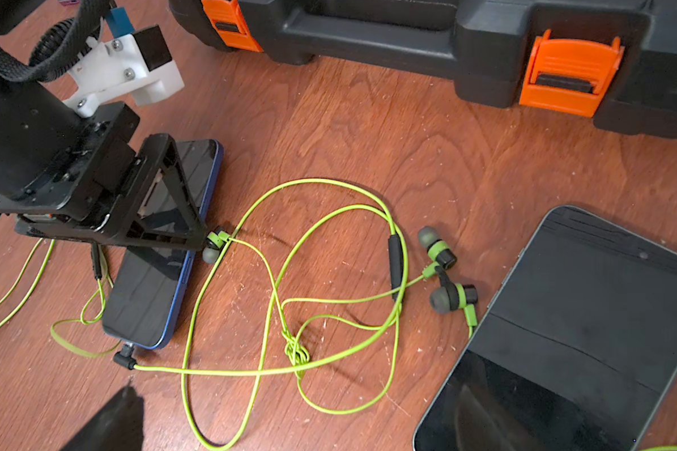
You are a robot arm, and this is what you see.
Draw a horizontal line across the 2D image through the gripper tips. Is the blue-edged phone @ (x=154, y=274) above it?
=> Yes
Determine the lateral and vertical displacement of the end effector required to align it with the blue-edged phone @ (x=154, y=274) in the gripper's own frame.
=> Left: 4.1 inches / down: 3.2 inches
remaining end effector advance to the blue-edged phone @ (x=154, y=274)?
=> 6.1 inches
